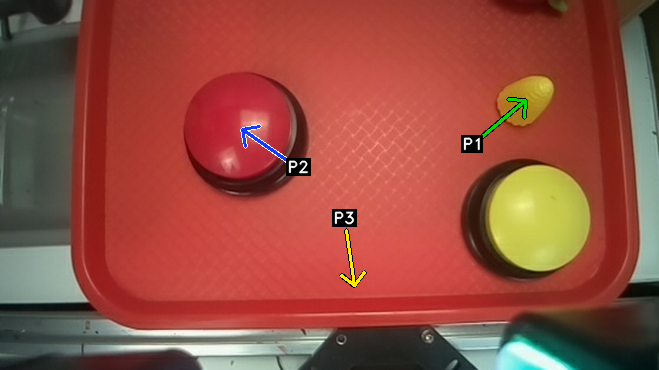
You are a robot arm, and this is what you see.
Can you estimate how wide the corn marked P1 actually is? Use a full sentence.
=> The physical width of the corn marked P1 comes out to 0.040 meters.
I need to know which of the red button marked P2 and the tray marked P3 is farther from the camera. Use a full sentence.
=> Ranking the red button marked P2 and the tray marked P3 by depth, the farther comes out as the tray.
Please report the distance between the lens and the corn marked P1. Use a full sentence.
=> Measured from the camera, the corn marked P1 is 0.257 meters away.
